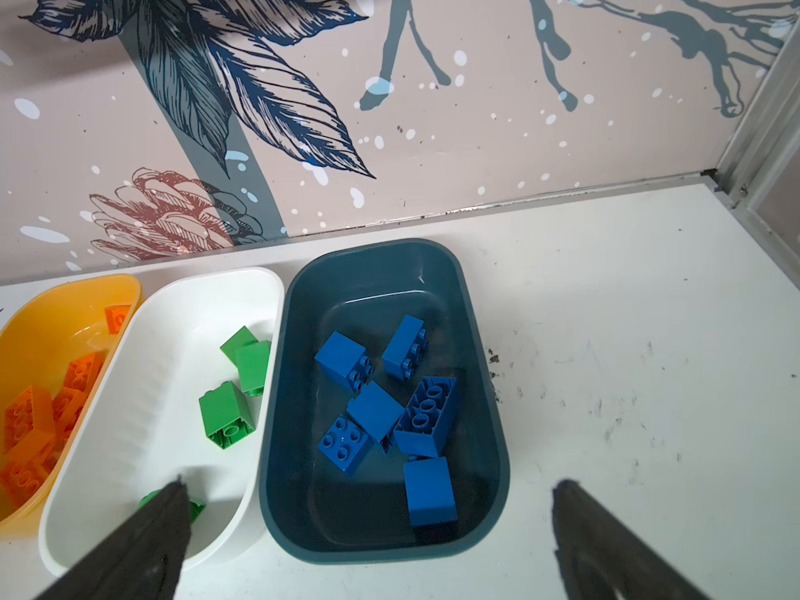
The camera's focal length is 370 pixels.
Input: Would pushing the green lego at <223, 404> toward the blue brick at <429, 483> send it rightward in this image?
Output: Yes
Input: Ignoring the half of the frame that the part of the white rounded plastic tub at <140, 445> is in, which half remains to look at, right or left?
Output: Right
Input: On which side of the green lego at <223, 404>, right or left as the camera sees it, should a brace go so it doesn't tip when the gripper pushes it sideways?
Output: Left
